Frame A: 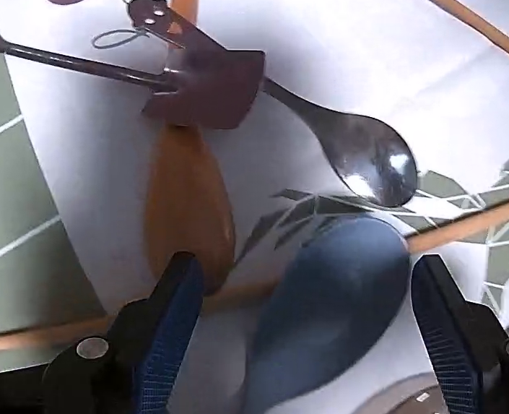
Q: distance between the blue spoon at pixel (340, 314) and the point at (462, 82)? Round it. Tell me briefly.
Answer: Around 4 inches.
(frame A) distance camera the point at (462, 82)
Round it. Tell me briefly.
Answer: 7 inches, roughly.
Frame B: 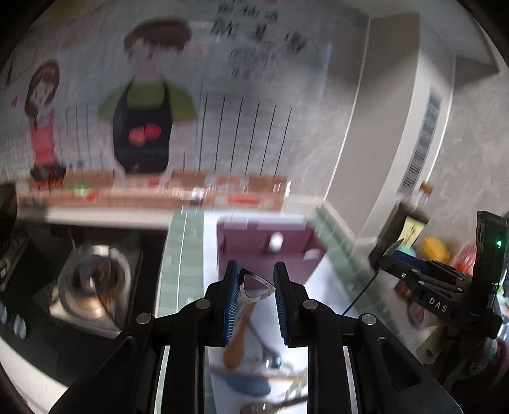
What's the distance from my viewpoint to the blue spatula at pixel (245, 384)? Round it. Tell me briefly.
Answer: 8 inches from the camera.
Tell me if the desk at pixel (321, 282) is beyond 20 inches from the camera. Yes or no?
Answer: No
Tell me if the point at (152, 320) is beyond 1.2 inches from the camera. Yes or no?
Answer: Yes
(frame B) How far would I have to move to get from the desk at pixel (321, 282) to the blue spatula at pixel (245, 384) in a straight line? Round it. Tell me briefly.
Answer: The distance is about 11 inches.
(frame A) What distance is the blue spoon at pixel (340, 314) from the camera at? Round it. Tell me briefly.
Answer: Maybe 5 inches.
